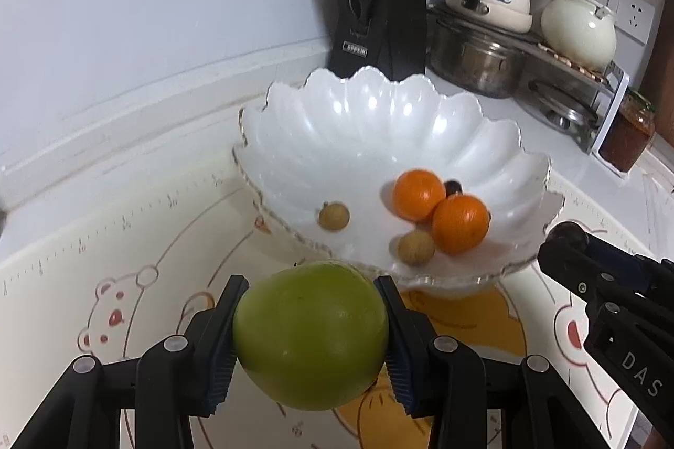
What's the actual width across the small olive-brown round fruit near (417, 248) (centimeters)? 2.8 cm.
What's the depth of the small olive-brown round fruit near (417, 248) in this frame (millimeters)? 220 mm.
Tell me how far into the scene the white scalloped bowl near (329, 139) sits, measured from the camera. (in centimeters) 33.6 cm.
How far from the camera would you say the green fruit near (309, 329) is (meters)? 0.077 m.
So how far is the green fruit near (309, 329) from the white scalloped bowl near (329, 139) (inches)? 10.9 in.
